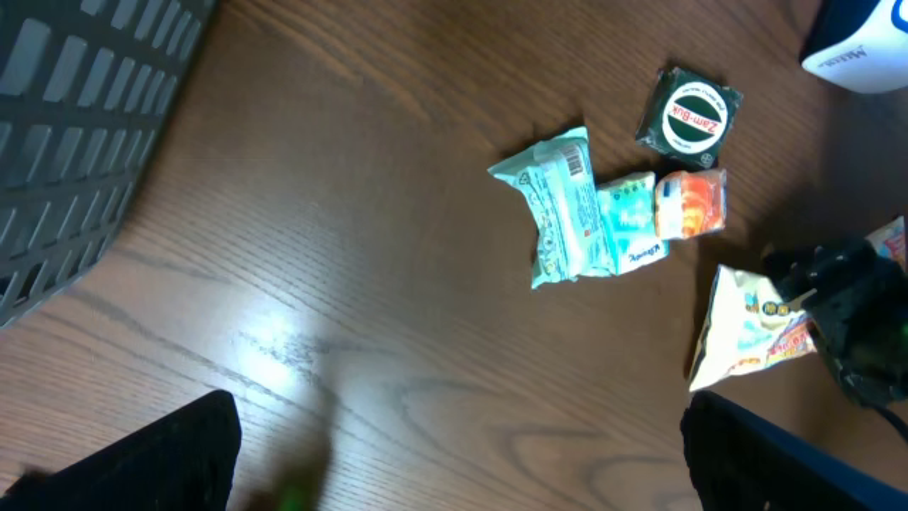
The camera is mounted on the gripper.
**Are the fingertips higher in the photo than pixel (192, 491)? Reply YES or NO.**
YES

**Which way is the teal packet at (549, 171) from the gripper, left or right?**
Right

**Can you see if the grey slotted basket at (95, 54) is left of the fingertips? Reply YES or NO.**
YES

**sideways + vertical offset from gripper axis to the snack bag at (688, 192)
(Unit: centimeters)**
18.0 centimeters to the right; 4.0 centimeters down

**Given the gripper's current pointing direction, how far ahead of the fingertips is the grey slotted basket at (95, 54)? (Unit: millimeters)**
147 millimeters

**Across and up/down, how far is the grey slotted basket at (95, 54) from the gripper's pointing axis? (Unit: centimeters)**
15.8 centimeters to the left; 6.4 centimeters up

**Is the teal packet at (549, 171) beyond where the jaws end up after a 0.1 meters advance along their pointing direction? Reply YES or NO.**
YES

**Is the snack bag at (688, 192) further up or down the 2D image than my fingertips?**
Up

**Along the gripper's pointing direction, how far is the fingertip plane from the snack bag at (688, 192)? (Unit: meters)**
0.272 meters

